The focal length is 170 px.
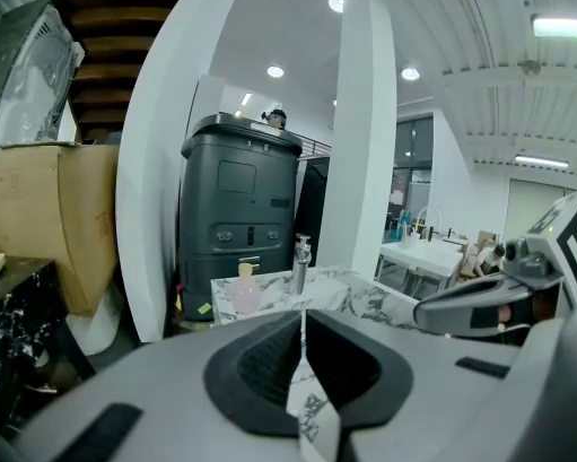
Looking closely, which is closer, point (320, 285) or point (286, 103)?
point (320, 285)

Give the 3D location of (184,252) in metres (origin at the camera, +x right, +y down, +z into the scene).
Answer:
(-0.443, 0.092, 0.673)

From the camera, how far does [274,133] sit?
25.54 inches

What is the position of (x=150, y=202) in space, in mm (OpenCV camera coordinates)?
(-525, -104, 554)

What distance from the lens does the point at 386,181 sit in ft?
2.24

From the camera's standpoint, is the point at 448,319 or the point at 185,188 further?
the point at 185,188

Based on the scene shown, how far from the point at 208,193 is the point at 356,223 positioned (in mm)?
599

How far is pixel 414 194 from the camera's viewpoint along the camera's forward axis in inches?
201.21

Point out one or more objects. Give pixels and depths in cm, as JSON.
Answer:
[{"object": "bottle", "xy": [245, 294], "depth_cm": 37.2}]

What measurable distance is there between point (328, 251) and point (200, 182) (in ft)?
2.10

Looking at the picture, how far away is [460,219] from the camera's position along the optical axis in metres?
3.76

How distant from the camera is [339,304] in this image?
516 millimetres

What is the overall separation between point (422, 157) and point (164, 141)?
6.97 meters

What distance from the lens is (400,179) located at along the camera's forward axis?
550.1cm

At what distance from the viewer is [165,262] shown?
2.755 feet

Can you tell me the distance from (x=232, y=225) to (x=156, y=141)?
44.1 cm

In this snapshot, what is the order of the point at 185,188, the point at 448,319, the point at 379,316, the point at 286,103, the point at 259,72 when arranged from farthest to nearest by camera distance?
the point at 286,103 > the point at 259,72 > the point at 185,188 > the point at 379,316 > the point at 448,319

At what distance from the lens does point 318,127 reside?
18.302ft
